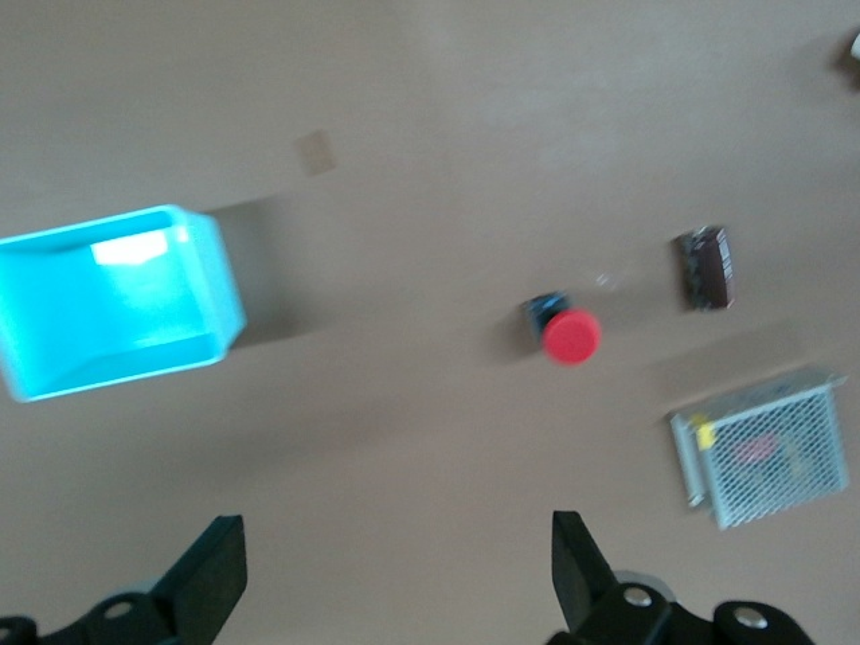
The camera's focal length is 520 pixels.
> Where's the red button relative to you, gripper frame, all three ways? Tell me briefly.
Head 0.102 metres to the right, 0.041 metres up and 0.190 metres forward.
